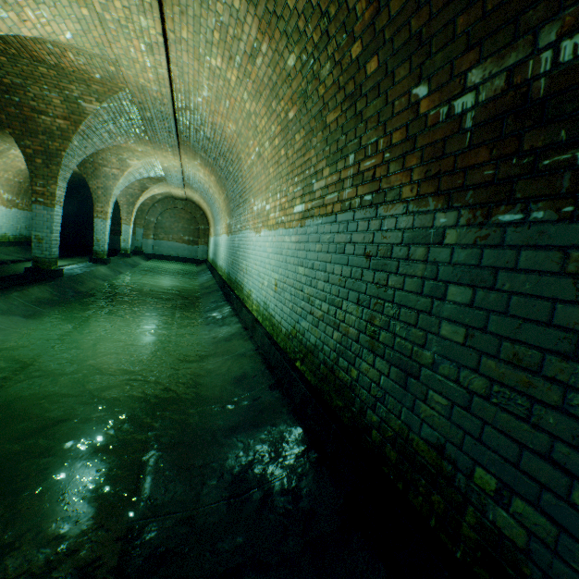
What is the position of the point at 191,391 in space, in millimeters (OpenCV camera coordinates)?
(-1180, 1235, 3581)

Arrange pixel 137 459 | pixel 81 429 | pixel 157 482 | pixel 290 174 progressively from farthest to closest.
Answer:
pixel 290 174, pixel 81 429, pixel 137 459, pixel 157 482

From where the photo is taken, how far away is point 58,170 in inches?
285

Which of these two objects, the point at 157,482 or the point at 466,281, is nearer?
the point at 466,281

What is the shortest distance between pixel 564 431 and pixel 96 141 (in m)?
10.2

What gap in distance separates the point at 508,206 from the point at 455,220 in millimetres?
256

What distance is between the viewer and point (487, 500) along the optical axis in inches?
48.3

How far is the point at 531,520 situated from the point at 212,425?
2.51 m

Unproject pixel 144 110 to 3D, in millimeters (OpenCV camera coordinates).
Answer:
(-3329, -4110, 6752)

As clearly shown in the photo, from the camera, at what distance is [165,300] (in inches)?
363

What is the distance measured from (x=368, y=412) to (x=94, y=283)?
966cm

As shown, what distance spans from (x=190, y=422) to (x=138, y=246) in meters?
21.1

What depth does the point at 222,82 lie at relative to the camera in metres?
4.70

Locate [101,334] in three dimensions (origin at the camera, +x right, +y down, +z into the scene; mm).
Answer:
(-3503, 836, 5499)

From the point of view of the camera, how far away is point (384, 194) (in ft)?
6.63

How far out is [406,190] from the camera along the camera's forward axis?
181 centimetres

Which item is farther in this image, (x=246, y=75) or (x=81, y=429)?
(x=246, y=75)

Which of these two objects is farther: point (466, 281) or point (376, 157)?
point (376, 157)

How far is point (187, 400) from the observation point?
11.1ft

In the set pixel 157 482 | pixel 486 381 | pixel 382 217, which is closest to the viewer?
pixel 486 381

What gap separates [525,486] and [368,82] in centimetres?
248

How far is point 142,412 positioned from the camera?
3290 mm

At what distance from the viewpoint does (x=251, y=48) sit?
11.6 feet
